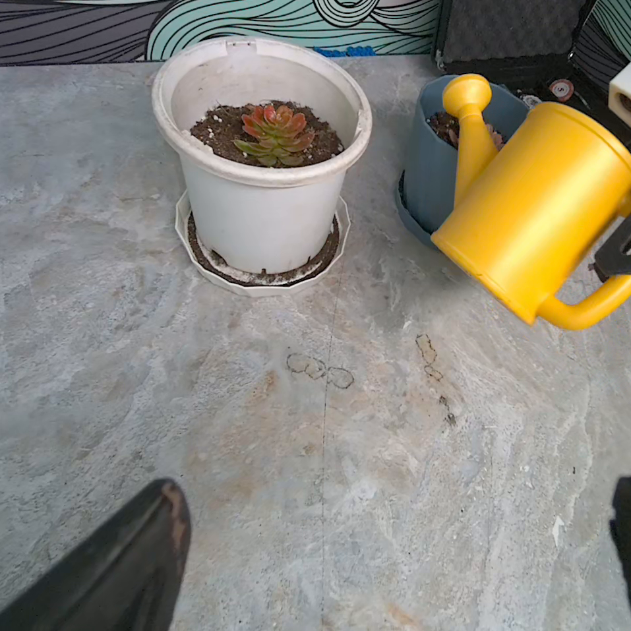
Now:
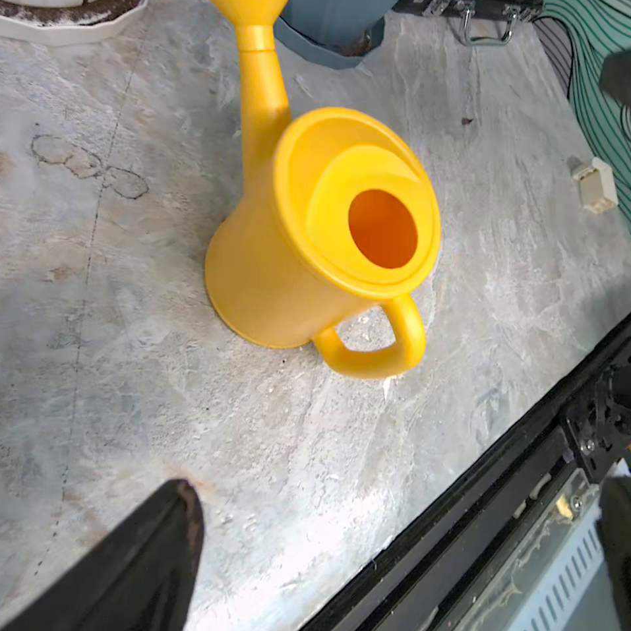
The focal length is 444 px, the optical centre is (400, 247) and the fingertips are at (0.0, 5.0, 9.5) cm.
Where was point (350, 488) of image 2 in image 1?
out of view
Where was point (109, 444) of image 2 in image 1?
[347, 581]
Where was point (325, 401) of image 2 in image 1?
[501, 548]
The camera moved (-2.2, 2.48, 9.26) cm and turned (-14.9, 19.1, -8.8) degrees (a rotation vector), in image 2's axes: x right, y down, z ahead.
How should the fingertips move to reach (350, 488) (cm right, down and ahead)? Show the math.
Same point in image 1: out of view, so can't triangulate
Depth by eye: about 28.5 cm
Right of the camera: about -3.2 cm
Down from the camera: about 14.5 cm
Offset = (right, down, depth) - fingertips = (-3.2, 14.5, 28.5) - (0.0, 5.0, 9.5) = (-3.2, 9.5, 19.0) cm
Between the fingers? no
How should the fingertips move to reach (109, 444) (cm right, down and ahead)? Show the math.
Same point in image 1: (347, 581)
Lens distortion: small
With the camera's turn undone = (347, 581) rotated by (14.9, -19.1, 8.8) degrees = (162, 430)
Parallax in x = 162 - 109 = 53 px
Pixels from centre = 162 - 400 = -238 px
Depth = (focal length * move right - pixels from centre * move ahead) / parallax = (444 * (-2.2) - (-238) * 9.26) / 53 = (-976.8 - (-2203.88)) / 53 = 1227.08 / 53 = 23.2 cm
Right of the camera: about -15.2 cm
Down from the camera: about 9.7 cm
Offset = (right, down, depth) - fingertips = (-15.2, 9.7, 23.2) - (0.0, 5.0, 9.5) = (-15.2, 4.7, 13.7) cm
Between the fingers? no
